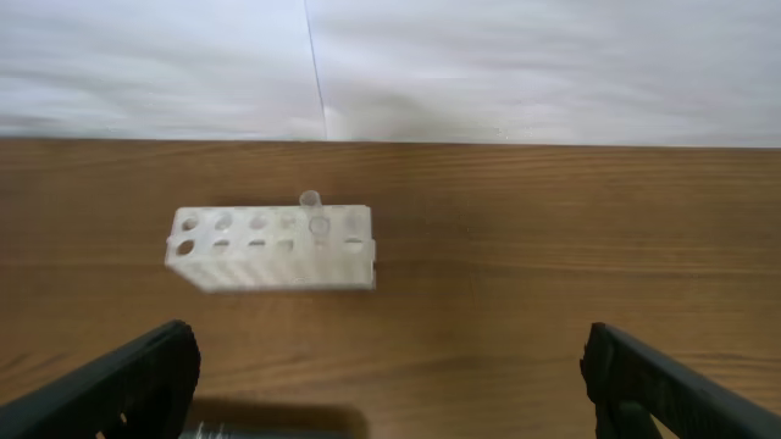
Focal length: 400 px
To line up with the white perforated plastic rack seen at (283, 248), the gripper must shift left.
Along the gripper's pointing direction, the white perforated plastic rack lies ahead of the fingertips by 215 millimetres.
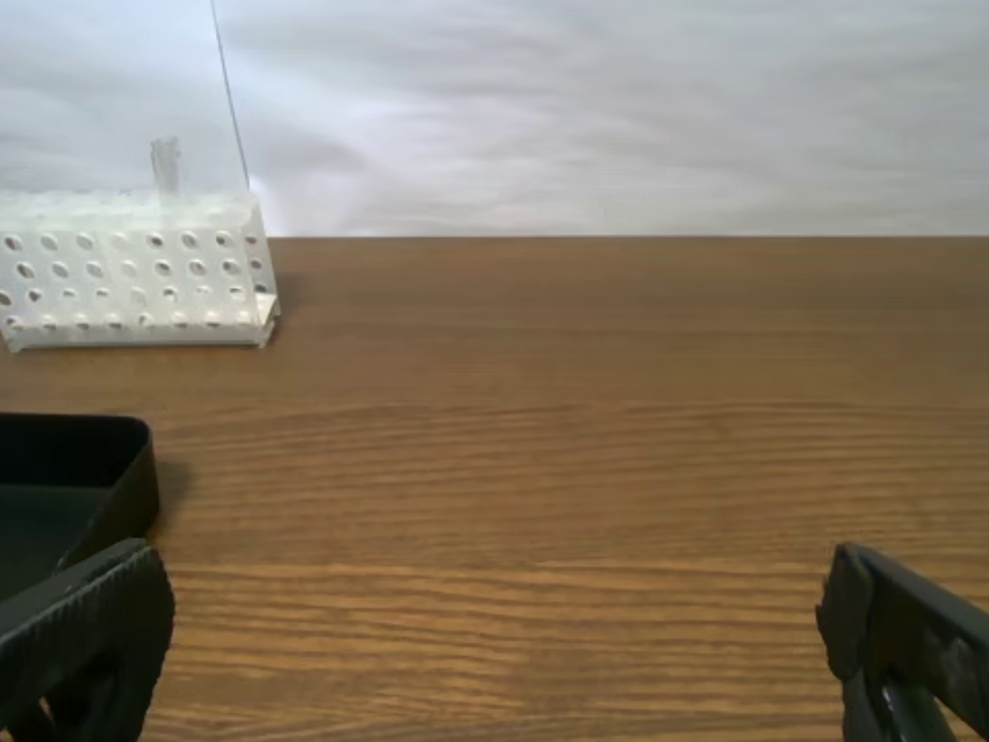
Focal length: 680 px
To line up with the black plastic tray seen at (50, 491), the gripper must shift left.
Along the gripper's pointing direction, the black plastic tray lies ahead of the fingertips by 171 millimetres.
